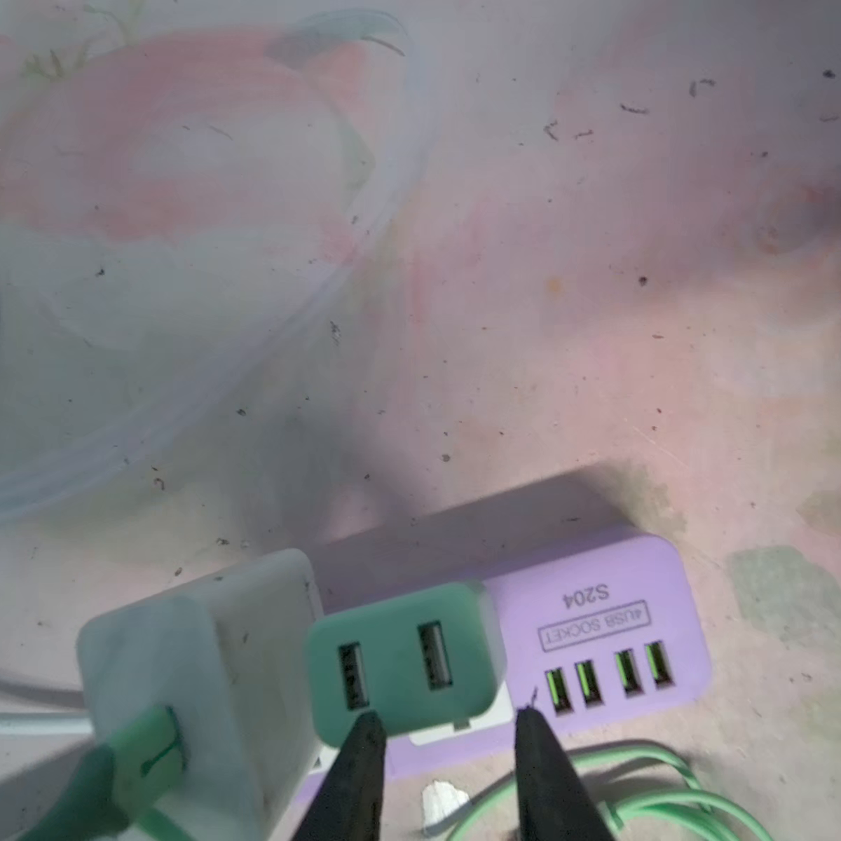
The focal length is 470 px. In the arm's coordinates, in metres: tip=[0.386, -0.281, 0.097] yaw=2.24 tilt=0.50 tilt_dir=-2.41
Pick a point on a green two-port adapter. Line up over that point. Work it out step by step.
Green two-port adapter: pixel (403, 661)
Spot straight below the gripper: (451, 696)
Offset right in the picture ≈ -0.011 m
Offset up in the picture ≈ 0.007 m
Picture right, in the arm's axes = (cos(yaw), sin(yaw)) = (cos(2.24), sin(2.24)) = (-0.620, 0.784)
Picture up, in the arm's axes = (-sin(yaw), cos(yaw)) = (-0.784, -0.620)
Move = offset right · picture right + offset up · picture up = -0.011 · (-0.620, 0.784) + 0.007 · (-0.784, -0.620) = (0.001, -0.013) m
Goal = tip + move = (0.386, -0.281) + (0.001, -0.013) = (0.387, -0.294) m
Length of the move = √(0.001² + (-0.013)²) = 0.013 m
Lined up before moving (within 0.02 m)? 0.013 < 0.02, so yes
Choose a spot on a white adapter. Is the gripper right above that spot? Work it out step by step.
White adapter: pixel (207, 678)
Spot straight below the gripper: (451, 696)
Offset right in the picture ≈ -0.049 m
Offset up in the picture ≈ 0.008 m
Picture right, in the arm's axes = (cos(yaw), sin(yaw)) = (cos(2.24), sin(2.24)) = (-0.620, 0.784)
Picture up, in the arm's axes = (-sin(yaw), cos(yaw)) = (-0.784, -0.620)
Move = offset right · picture right + offset up · picture up = -0.049 · (-0.620, 0.784) + 0.008 · (-0.784, -0.620) = (0.024, -0.043) m
Goal = tip + move = (0.386, -0.281) + (0.024, -0.043) = (0.410, -0.324) m
Length of the move = √(0.024² + (-0.043)²) = 0.049 m
Lined up (within 0.02 m)? 0.049 ≥ 0.02, so no
